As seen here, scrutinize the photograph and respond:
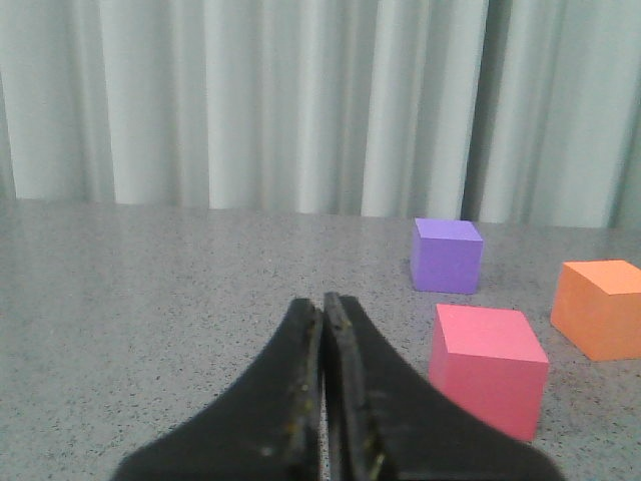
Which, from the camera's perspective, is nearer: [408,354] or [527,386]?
[527,386]

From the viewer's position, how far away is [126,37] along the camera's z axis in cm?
67.4

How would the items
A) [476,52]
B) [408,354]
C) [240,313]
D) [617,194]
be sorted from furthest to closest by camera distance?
[617,194] > [476,52] > [240,313] > [408,354]

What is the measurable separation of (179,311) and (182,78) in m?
0.390

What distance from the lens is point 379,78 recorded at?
2.209 ft

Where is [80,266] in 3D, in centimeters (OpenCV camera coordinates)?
(-26.4, 5.3, 54.3)

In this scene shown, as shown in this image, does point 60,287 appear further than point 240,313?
Yes

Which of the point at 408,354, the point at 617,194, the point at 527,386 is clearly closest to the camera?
the point at 527,386

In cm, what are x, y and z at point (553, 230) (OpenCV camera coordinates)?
(32.7, 1.8, 69.6)

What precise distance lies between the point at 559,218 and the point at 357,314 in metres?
0.728

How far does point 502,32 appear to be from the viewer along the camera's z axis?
0.664 metres

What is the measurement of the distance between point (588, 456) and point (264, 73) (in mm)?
589

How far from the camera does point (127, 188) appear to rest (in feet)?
2.428

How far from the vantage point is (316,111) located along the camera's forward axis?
691mm

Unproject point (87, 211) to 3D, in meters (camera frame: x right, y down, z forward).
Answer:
(-0.338, -0.009, 0.715)

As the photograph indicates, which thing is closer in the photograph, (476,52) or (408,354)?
(408,354)

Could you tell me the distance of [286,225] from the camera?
0.685m

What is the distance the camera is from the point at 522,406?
1.013ft

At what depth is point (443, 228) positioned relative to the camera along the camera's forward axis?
0.513m

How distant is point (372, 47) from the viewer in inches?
26.67

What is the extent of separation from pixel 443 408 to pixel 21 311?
1.571 feet

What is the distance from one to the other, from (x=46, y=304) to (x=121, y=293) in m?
0.065

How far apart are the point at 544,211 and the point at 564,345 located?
37.2 centimetres
